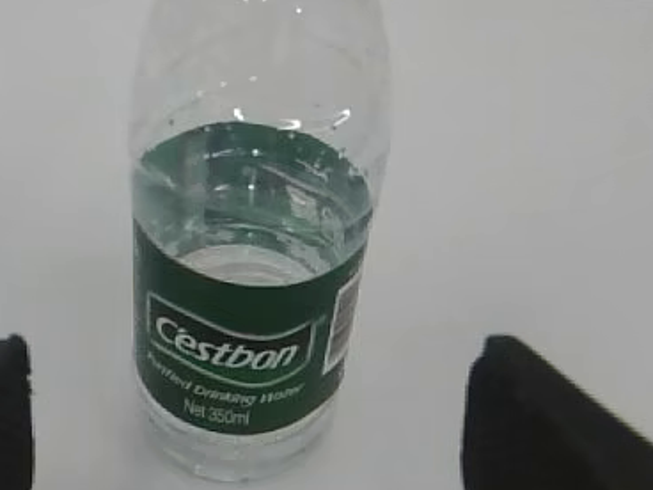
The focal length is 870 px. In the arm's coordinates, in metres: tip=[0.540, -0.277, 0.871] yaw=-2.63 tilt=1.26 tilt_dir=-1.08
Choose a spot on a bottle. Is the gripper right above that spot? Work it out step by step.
Bottle: at (258, 167)
Spot straight below the gripper: below the picture
Offset right in the picture ≈ 0.006 m
Offset up in the picture ≈ 0.063 m
Picture right, in the arm's axes = (cos(yaw), sin(yaw)) = (cos(-2.63), sin(-2.63)) = (-0.872, -0.490)
Picture up, in the arm's axes = (-sin(yaw), cos(yaw)) = (0.490, -0.872)
Move = offset right * picture right + offset up * picture up = 0.006 * (-0.872, -0.490) + 0.063 * (0.490, -0.872) = (0.026, -0.058) m
Target = tip + move = (0.540, -0.277) + (0.026, -0.058) = (0.566, -0.335) m
Length of the move = sqrt(0.026^2 + (-0.058)^2) = 0.064 m
Lined up (within 0.02 m)? 0.064 >= 0.02, so no
